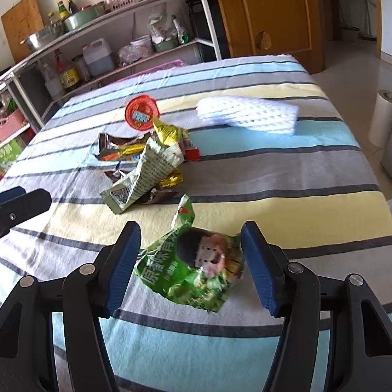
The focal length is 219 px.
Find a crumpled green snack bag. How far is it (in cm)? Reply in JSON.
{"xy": [190, 270], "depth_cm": 12.0}
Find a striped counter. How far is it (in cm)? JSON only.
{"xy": [296, 210], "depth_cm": 14.7}
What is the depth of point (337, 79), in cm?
121.6
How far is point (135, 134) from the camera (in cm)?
28.5
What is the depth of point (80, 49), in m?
1.06
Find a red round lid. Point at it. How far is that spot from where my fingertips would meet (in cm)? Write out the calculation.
Where the fingertips would meet: pixel (191, 232), depth ≈ 12.9 cm
Red round lid: pixel (141, 113), depth ≈ 27.2 cm
Forward = object depth - fingertip depth = 27.2 - 12.9 = 14.3 cm
Right of the fingertips ≈ -6.3 cm
Down from the fingertips ≈ -11.3 cm
Straight-line distance = √(forward² + right² + down²) = √(14.3² + (-6.3)² + (-11.3)²) = 19.3 cm
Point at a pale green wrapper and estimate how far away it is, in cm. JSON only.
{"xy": [141, 182], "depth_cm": 17.6}
